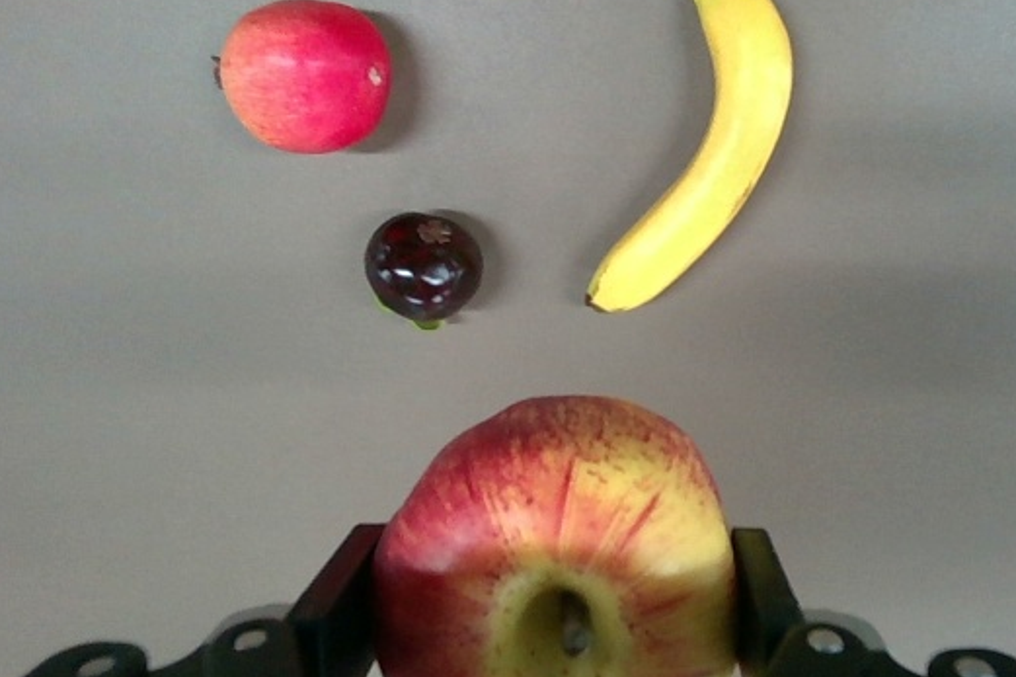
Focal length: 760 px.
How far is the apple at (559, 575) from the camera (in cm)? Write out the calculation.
True span ≈ 6.4 cm
Opposite edges: (375, 575), (734, 575)
Apparent span = 734 − 375 = 359 px
Depth = focal length × true span / apparent span = 760 × 6.4 / 359 = 13.5 cm
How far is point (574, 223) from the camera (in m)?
0.429
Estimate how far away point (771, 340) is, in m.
0.440
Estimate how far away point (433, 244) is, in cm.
38.8
